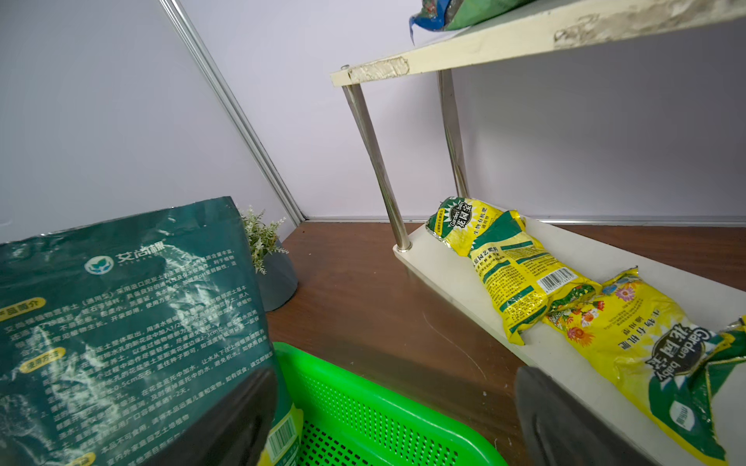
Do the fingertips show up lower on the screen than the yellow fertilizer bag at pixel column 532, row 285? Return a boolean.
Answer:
True
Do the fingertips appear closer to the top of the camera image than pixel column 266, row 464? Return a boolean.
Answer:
True
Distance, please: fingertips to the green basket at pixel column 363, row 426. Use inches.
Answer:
10.5 in
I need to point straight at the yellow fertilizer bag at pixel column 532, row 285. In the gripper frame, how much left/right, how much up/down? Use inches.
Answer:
Right 6.8 in, down 3.7 in
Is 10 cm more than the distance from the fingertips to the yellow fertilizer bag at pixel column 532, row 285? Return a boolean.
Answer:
False
